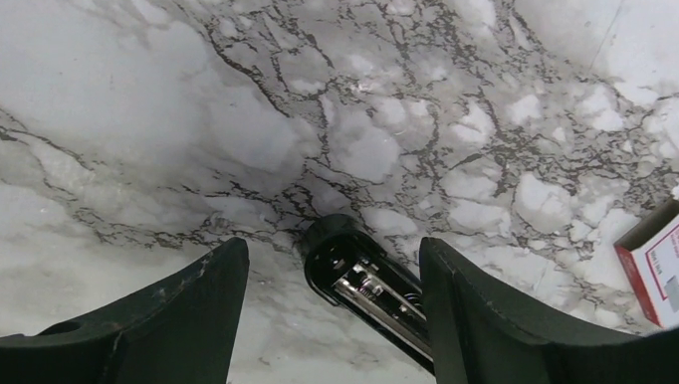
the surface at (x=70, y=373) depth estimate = 5.5 centimetres
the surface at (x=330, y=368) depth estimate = 19.7 centimetres
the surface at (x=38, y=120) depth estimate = 13.5 centimetres
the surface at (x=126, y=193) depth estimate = 14.8 centimetres
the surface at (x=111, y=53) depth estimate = 13.3 centimetres
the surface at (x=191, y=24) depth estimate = 13.6 centimetres
